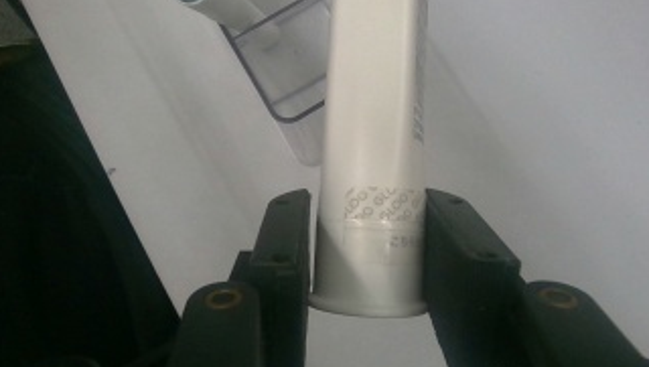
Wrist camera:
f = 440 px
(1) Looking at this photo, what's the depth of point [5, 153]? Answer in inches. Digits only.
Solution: 10.4
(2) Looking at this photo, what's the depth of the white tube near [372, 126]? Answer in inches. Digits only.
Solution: 3.6
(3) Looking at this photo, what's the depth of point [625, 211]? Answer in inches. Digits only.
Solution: 9.3
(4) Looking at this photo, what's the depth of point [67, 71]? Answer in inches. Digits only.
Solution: 10.3
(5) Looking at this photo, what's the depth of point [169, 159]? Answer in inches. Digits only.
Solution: 9.9
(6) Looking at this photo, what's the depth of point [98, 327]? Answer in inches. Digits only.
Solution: 9.1
